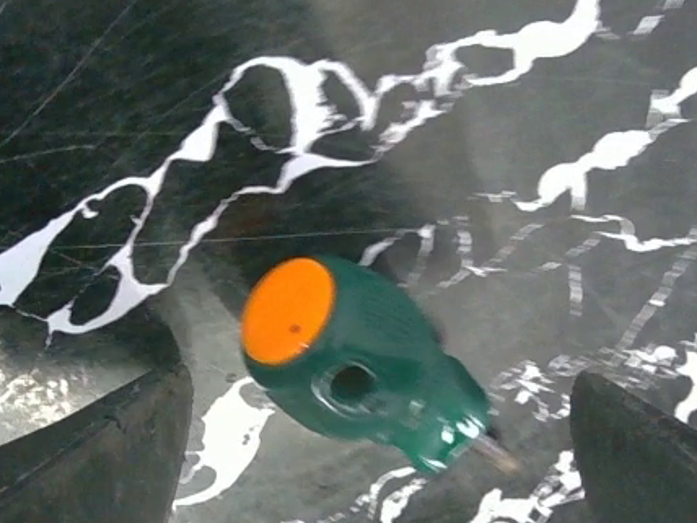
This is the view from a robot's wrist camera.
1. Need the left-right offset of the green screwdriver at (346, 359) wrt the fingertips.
left 0.5 centimeters
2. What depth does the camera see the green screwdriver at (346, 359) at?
12.8 centimeters
